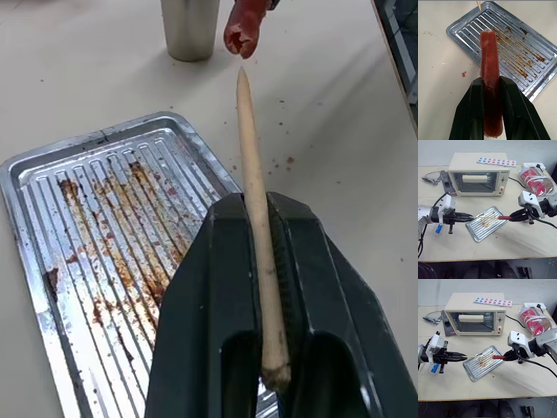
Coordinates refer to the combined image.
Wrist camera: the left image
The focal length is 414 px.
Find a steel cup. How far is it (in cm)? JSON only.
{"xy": [191, 3], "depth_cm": 34.8}
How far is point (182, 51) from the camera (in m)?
0.386
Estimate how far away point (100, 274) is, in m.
0.229
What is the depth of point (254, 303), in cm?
6.2
